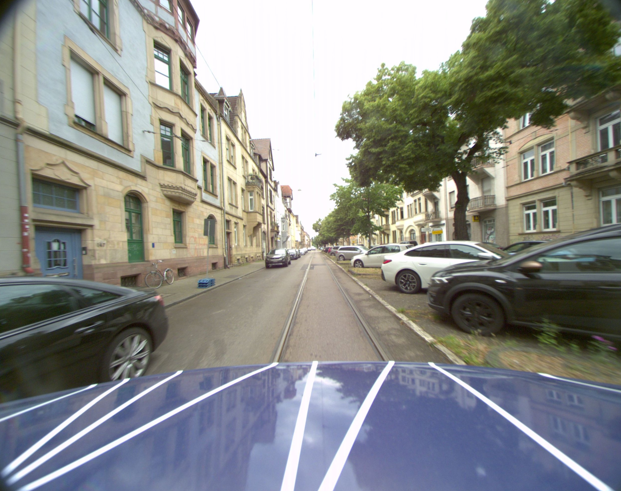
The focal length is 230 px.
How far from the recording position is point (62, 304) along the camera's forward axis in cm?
228

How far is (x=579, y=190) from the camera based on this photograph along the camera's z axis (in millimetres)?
11908

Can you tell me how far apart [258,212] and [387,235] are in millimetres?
31440

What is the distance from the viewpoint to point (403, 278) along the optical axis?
6290 millimetres

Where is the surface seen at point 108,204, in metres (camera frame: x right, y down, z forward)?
(-6.90, -1.40, 7.94)

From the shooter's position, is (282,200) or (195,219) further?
(282,200)

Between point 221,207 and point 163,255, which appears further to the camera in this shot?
point 221,207

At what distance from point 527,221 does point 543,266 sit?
59.8 ft

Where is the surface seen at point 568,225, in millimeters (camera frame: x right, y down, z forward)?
(15289, -1176, 13007)

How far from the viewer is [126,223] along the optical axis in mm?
9741

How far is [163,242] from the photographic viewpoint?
10.6 meters

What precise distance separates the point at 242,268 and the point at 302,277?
8.51m

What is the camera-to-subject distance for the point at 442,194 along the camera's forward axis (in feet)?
84.0

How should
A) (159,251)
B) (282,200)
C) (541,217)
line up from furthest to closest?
1. (282,200)
2. (541,217)
3. (159,251)

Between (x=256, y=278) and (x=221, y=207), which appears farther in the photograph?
(x=221, y=207)

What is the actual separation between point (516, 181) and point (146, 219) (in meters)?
23.2

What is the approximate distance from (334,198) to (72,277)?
43.5 ft

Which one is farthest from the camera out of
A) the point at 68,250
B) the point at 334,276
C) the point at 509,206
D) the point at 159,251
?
the point at 509,206

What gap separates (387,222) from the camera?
4660cm

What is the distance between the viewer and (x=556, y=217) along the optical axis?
1408cm

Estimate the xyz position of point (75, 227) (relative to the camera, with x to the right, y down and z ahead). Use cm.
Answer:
(-688, -52, 681)

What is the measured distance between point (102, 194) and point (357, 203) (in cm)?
1233

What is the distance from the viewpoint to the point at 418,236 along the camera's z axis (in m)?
32.7
